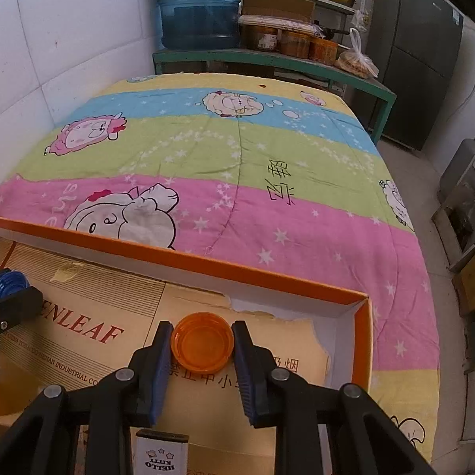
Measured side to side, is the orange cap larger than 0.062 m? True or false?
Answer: false
